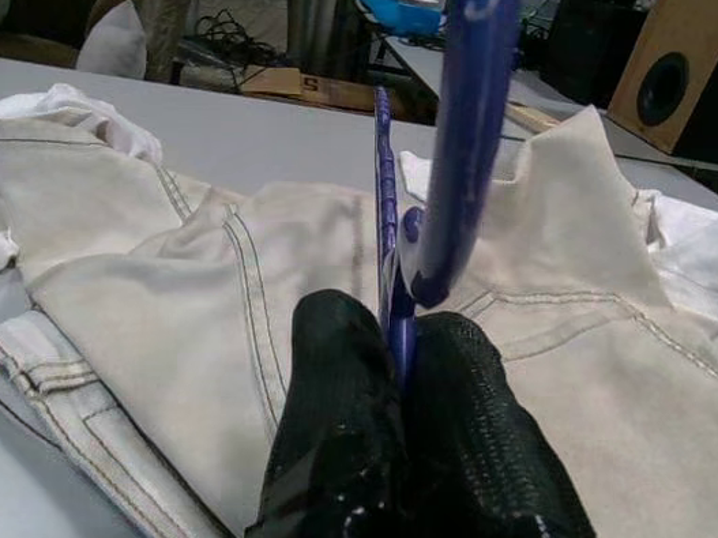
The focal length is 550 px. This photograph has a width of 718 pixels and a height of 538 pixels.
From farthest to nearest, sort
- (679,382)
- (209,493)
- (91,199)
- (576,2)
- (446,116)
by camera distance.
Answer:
(576,2) > (91,199) > (679,382) > (209,493) > (446,116)

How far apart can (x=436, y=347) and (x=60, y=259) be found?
0.982 feet

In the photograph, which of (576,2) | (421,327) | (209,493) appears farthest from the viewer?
(576,2)

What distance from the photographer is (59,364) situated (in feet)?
0.65

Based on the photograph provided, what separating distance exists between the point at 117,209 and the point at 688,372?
1.080ft

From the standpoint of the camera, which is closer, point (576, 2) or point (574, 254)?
point (574, 254)

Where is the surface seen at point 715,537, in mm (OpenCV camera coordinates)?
(122, 92, 190)

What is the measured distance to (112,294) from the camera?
0.754ft

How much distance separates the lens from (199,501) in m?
0.18

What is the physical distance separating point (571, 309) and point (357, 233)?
11.8cm

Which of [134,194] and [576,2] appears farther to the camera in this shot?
[576,2]

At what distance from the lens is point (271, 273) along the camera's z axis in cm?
25.3

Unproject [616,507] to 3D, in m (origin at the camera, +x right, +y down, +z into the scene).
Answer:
(0.091, 0.084, 0.195)

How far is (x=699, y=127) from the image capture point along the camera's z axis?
80.7cm

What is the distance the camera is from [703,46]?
0.80m

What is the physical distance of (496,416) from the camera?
0.07 meters

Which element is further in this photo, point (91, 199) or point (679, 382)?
point (91, 199)

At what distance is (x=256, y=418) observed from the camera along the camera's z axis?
0.20 metres

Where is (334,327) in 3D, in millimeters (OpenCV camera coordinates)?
(-4, 9, 81)

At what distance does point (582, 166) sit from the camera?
31.6 centimetres

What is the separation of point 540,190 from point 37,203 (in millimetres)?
292

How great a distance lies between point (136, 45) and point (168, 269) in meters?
1.15

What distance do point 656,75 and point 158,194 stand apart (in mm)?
829
